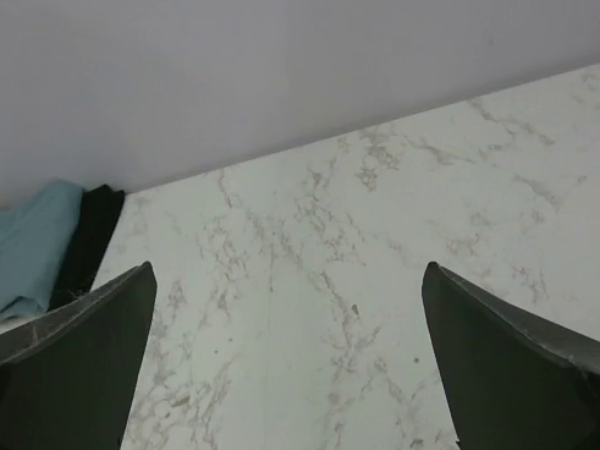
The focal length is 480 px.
What's the depth to point (x=75, y=407)? A rough figure will do. Don't use digits.

Ten centimetres.

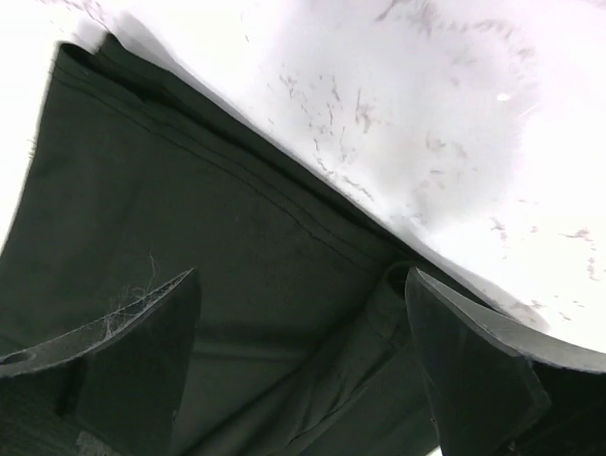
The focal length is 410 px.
What's the depth to point (x=361, y=314)? A rough figure will do. Don't use digits.

Nineteen centimetres.

